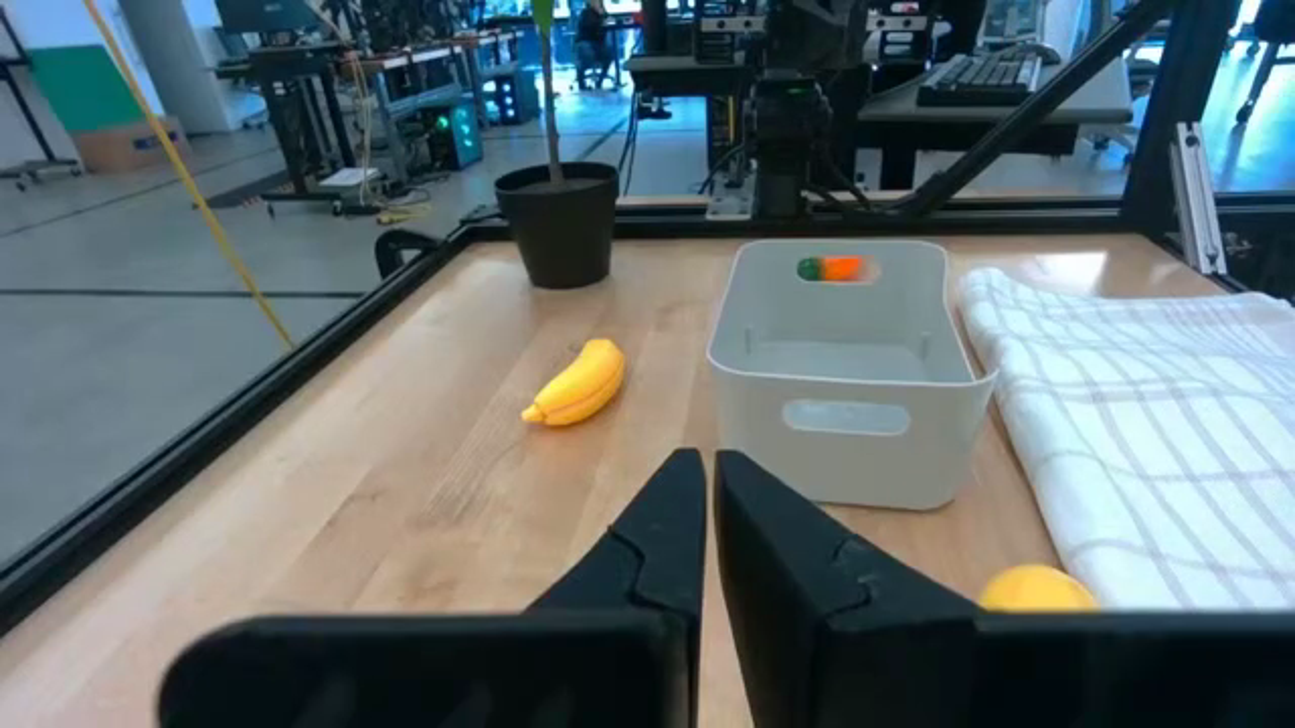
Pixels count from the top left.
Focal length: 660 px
[request] Pick the farther one: the lemon located at x=1039, y=589 or the white tub located at x=846, y=365.
[reply] My answer is the white tub.
[request] Give your best guess for how wide the banana located at x=577, y=383 is.
[reply] 0.037 m, roughly.
[request] Depth estimate for the banana located at x=577, y=383, please.
[reply] Approximately 0.428 m.
